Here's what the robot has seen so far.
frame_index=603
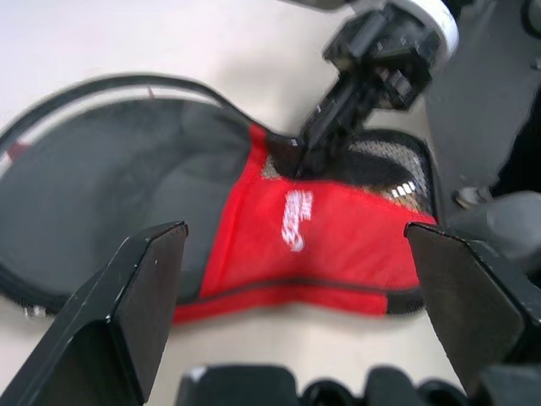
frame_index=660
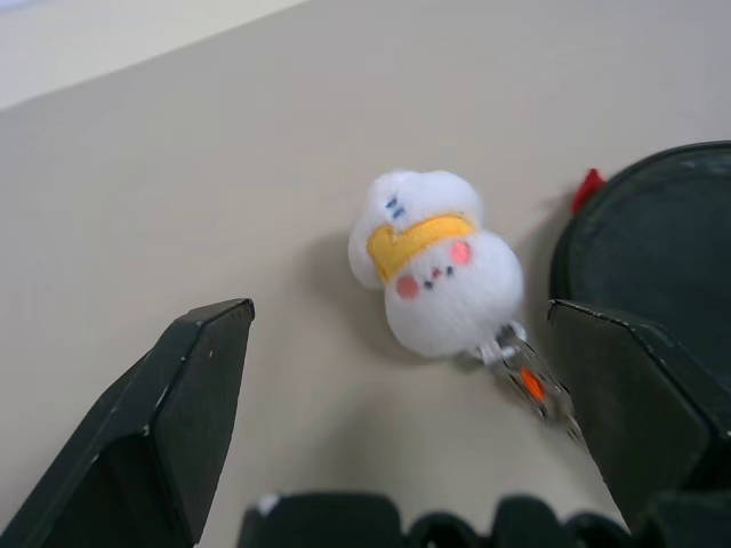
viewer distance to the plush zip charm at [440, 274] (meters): 0.153
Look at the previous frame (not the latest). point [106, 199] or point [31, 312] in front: point [31, 312]
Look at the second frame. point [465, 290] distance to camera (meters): 0.152
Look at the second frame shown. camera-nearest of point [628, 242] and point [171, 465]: point [171, 465]
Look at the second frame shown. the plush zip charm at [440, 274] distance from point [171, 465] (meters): 0.108
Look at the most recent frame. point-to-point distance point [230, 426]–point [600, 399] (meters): 0.068
